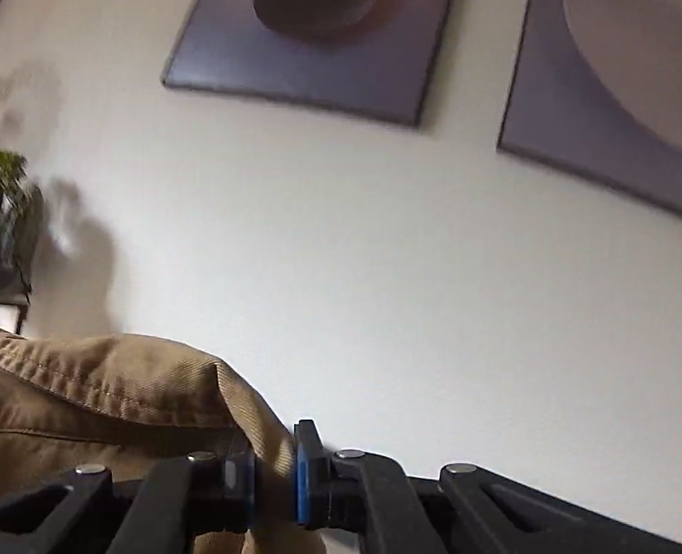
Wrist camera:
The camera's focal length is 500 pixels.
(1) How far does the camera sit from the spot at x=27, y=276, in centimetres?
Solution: 96.7 cm
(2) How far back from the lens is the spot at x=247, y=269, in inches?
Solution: 36.9 in
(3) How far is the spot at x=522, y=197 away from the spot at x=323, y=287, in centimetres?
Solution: 37.4 cm
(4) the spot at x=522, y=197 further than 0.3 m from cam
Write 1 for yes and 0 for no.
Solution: 1
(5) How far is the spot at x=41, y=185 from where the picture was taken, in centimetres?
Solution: 112.9 cm
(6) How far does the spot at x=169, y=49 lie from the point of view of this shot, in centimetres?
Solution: 105.0 cm
